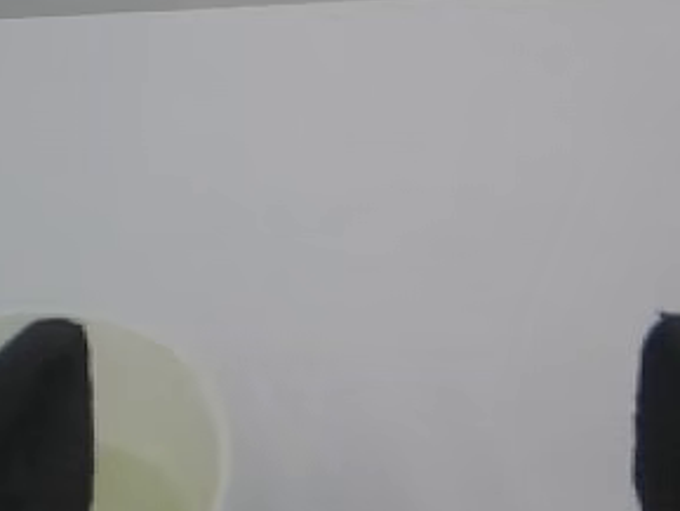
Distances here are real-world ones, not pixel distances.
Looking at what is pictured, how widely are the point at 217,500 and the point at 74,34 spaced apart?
30.2 centimetres

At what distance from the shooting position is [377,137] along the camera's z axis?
1.331 feet

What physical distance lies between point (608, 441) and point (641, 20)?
23.3cm

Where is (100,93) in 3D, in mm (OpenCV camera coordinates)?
(-87, -59, 418)

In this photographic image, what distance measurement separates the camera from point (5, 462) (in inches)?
3.79

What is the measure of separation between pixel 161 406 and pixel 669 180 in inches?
9.30

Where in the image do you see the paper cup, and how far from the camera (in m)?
(168, 490), 0.218 m

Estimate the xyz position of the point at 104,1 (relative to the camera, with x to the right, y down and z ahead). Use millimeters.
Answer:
(-100, -107, 482)

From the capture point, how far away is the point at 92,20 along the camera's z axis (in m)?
0.458

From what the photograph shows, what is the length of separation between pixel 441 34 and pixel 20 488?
385 mm

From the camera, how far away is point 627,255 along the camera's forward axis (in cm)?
36.3

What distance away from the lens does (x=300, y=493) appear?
0.291 metres

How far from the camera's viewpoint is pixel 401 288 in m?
0.348

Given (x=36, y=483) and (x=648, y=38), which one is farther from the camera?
(x=648, y=38)

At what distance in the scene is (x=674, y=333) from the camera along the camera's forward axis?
0.114m

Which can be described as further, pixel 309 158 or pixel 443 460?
pixel 309 158

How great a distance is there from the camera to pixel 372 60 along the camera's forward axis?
1.461ft

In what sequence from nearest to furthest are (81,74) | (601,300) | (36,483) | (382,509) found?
1. (36,483)
2. (382,509)
3. (601,300)
4. (81,74)
